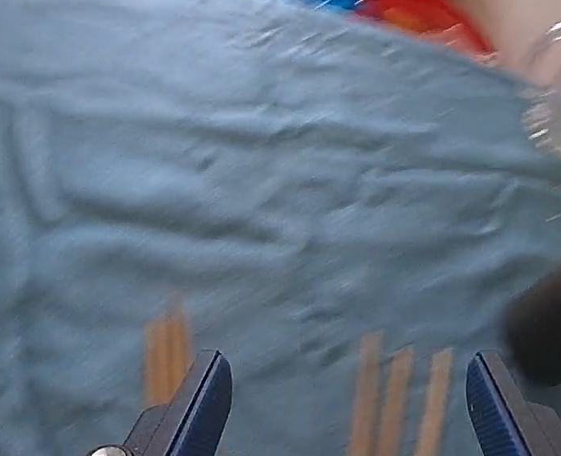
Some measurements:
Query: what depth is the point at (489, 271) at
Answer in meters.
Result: Approximately 0.352 m.
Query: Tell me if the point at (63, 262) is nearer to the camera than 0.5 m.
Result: Yes.
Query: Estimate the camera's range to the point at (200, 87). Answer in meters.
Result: About 0.375 m.
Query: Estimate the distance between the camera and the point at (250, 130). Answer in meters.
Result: Around 0.363 m.
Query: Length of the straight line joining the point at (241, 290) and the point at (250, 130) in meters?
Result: The distance is about 0.134 m.
